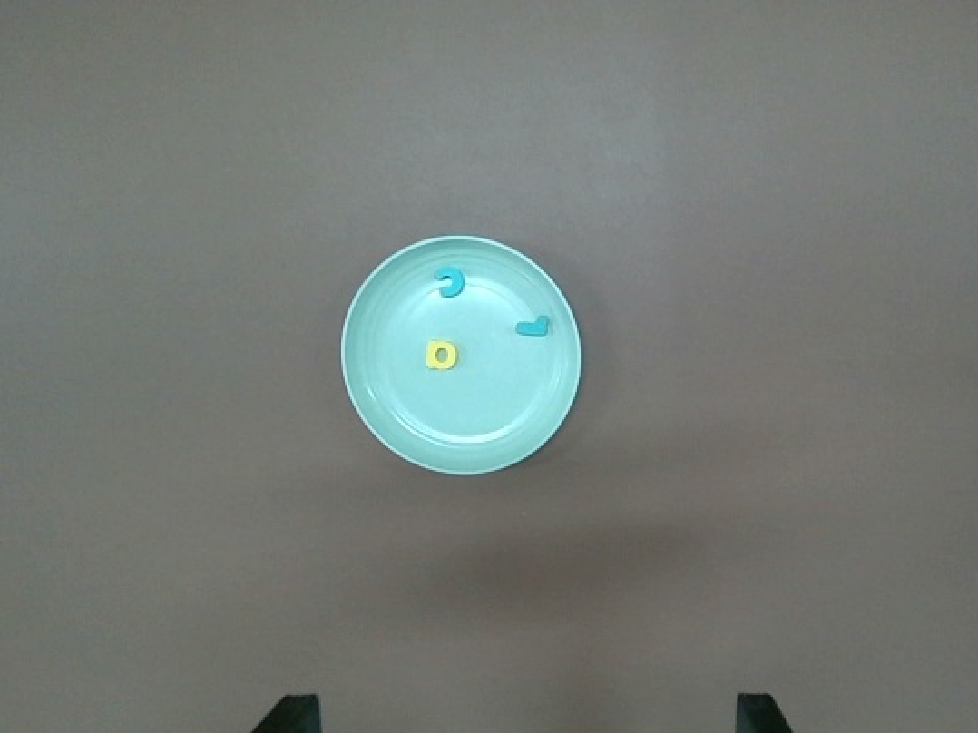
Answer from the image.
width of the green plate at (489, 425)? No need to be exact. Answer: 20 cm.
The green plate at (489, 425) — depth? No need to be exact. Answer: 61 cm.
